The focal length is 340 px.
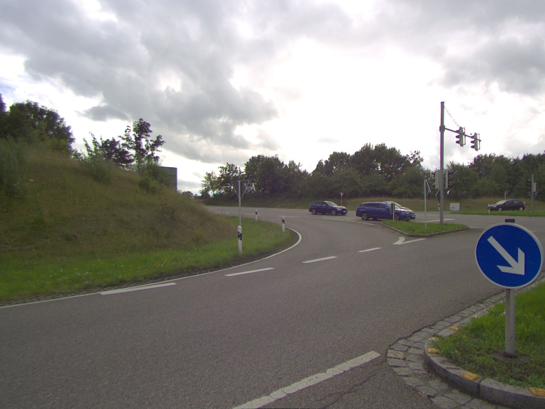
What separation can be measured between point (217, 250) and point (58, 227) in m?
5.36

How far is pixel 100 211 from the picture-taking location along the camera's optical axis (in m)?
13.6

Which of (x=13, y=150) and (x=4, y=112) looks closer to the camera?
(x=13, y=150)

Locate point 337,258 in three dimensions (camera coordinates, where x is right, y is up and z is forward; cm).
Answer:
(203, -161, 1034)

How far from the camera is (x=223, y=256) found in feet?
35.3

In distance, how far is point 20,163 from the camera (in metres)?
12.6

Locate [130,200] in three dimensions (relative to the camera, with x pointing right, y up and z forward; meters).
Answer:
(-6.51, 0.16, 15.66)

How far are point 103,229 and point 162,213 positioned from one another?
3331mm

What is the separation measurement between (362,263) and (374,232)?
8693 mm

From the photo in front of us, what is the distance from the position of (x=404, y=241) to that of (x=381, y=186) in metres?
55.5

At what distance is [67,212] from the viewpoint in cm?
1241

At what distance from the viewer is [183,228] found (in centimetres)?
1605

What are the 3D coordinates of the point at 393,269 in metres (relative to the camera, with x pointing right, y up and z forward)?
(3.09, -1.58, 8.40)

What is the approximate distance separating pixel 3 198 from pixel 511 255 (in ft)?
46.4

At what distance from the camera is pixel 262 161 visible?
7308 centimetres

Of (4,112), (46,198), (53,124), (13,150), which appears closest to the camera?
(46,198)

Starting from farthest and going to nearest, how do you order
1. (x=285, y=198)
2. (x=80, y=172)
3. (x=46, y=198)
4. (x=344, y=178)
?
(x=285, y=198) > (x=344, y=178) > (x=80, y=172) > (x=46, y=198)

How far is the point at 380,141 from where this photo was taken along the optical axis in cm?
7483

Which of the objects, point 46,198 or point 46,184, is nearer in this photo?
point 46,198

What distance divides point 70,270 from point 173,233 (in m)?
6.17

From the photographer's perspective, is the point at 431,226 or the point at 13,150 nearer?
the point at 13,150

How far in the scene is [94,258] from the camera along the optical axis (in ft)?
33.7

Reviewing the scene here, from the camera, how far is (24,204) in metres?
11.8
